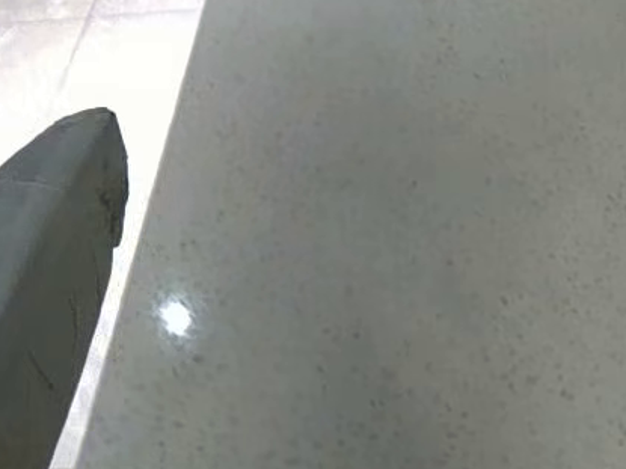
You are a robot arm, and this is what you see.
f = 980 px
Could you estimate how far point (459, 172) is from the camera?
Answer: 0.486 meters
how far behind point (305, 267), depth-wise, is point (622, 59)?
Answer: 0.072 meters
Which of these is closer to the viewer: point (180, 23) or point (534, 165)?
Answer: point (534, 165)
